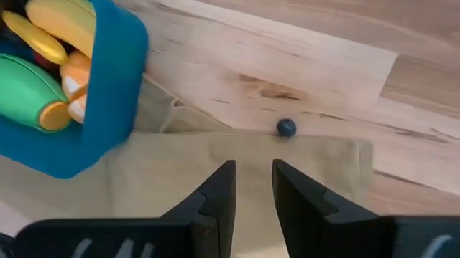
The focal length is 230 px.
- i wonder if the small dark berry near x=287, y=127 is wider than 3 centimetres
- no
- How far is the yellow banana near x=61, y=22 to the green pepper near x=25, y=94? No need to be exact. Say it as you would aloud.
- six centimetres
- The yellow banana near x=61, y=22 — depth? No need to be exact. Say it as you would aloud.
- seventeen centimetres
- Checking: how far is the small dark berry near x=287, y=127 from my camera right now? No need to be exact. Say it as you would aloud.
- eighteen centimetres
